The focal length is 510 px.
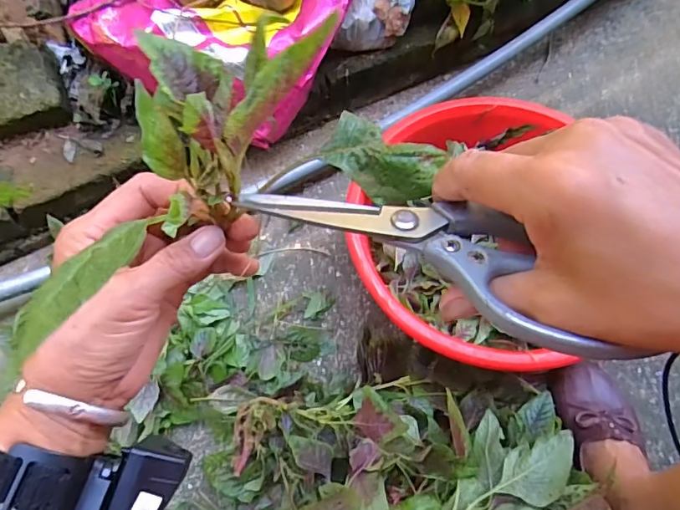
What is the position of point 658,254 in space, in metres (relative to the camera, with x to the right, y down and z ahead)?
(0.106, 0.000, 0.169)

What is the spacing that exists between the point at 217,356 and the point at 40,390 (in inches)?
15.82

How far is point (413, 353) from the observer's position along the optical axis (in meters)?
0.654

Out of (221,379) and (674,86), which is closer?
(221,379)

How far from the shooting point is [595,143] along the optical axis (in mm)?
183

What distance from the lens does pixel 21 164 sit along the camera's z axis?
2.260 ft

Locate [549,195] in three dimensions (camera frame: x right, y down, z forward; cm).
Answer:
(7.4, -2.1, 17.9)

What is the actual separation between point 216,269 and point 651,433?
0.578 metres

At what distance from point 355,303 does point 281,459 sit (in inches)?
8.71

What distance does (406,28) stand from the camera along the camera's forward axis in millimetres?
742

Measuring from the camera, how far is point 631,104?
792 mm

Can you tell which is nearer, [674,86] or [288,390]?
[288,390]

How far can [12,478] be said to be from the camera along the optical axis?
23.0 cm

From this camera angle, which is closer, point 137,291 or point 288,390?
point 137,291

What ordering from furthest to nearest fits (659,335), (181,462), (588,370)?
(588,370) → (181,462) → (659,335)

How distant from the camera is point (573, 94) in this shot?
82.3 centimetres

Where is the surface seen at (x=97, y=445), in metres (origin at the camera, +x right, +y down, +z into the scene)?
(-0.127, 0.099, 0.266)

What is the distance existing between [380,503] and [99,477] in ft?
0.996

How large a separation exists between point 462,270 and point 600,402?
0.474 metres

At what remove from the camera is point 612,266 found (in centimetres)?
17.5

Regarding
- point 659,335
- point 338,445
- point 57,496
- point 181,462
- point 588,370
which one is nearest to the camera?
point 659,335

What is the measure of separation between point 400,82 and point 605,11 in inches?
15.55

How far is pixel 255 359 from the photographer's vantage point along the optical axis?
25.57 inches
